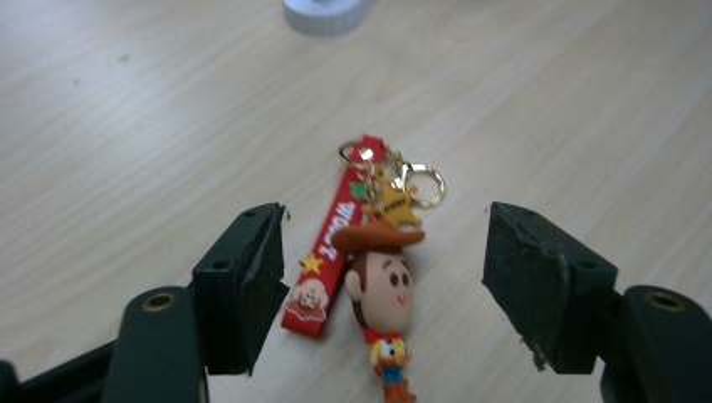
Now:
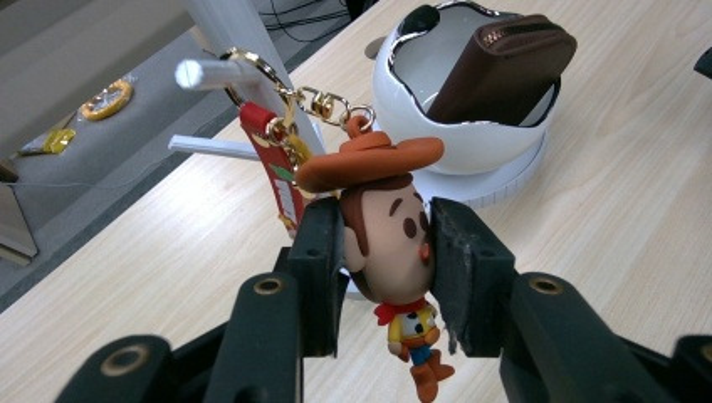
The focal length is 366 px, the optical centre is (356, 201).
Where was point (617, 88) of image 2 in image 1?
out of view
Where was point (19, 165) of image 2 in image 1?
out of view
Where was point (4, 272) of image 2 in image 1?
out of view
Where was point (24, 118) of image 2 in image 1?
out of view
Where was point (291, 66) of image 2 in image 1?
out of view
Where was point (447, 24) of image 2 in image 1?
out of view
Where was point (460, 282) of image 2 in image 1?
on the gripper
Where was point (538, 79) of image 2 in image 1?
out of view
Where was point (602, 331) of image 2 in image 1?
on the gripper
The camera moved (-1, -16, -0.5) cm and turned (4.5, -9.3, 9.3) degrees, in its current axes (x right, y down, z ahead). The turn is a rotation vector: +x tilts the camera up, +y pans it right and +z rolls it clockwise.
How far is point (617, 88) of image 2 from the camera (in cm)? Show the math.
Same point in image 1: out of view, so can't triangulate
Depth ≈ 31.4 cm
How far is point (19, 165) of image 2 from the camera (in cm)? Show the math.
Same point in image 1: out of view, so can't triangulate
Depth ≈ 181.3 cm
